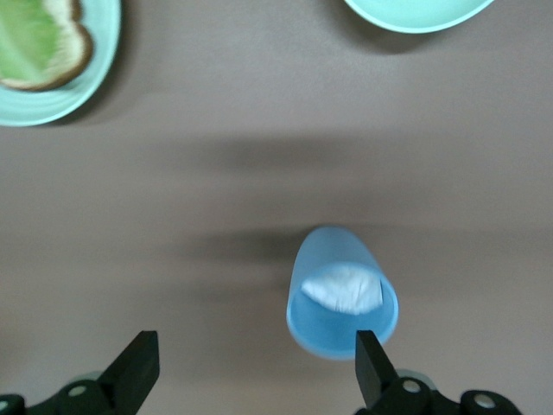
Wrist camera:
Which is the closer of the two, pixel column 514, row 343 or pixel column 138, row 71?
Pixel column 138, row 71

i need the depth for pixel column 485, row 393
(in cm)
9.7cm

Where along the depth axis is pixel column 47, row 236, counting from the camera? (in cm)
34.0cm

